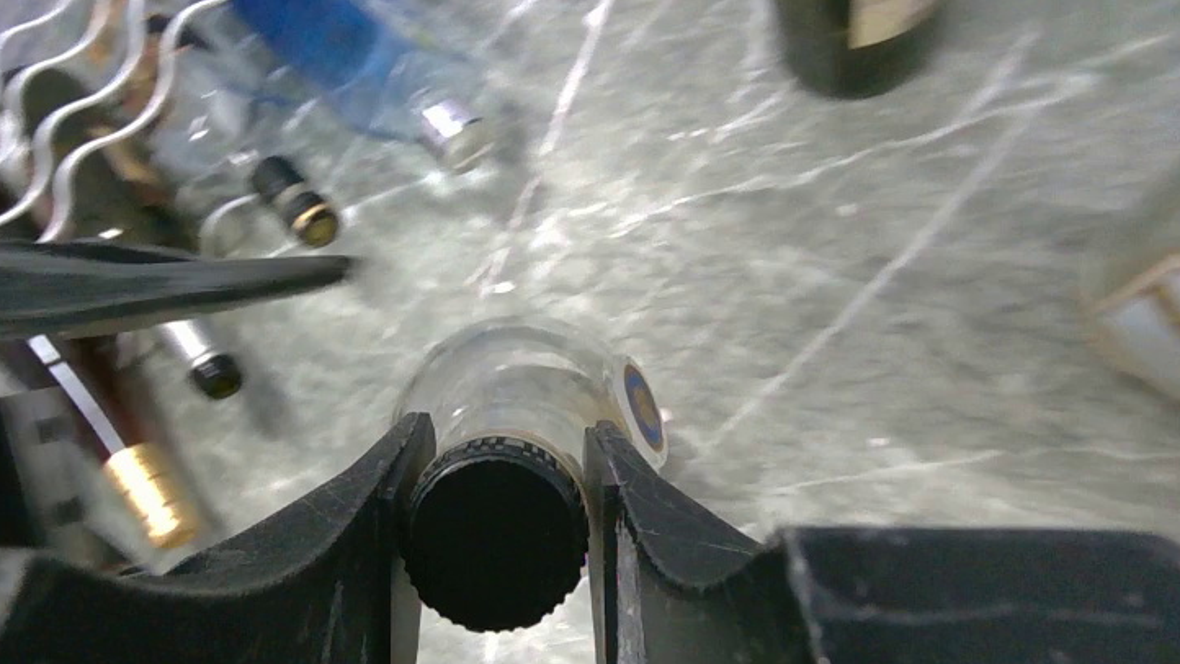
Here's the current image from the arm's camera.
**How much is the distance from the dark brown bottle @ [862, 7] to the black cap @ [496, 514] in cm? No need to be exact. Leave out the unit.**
25

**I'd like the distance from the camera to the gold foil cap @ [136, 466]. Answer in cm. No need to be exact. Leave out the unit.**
42

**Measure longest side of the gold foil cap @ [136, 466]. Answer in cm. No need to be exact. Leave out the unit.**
7

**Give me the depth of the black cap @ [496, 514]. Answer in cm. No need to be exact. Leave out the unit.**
11

